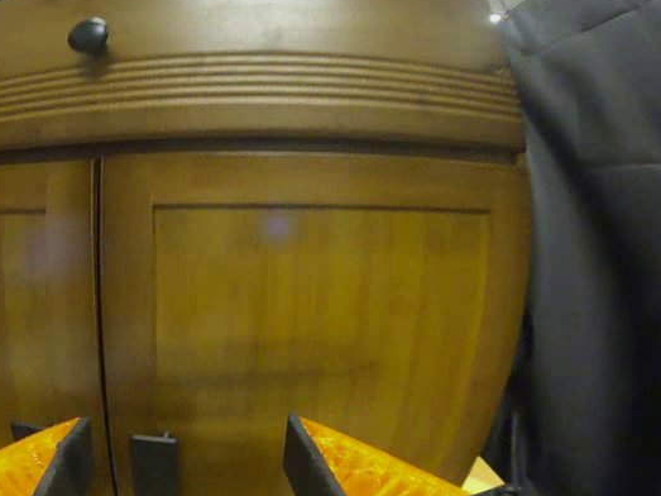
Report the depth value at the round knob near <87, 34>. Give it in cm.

Close to 17.8 cm.

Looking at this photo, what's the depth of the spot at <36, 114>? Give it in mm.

The depth is 187 mm.

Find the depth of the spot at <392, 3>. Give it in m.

It's 0.235 m away.

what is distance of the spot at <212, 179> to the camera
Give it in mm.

Maybe 210 mm.

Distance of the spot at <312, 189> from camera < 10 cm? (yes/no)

no

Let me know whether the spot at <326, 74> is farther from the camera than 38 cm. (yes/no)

no

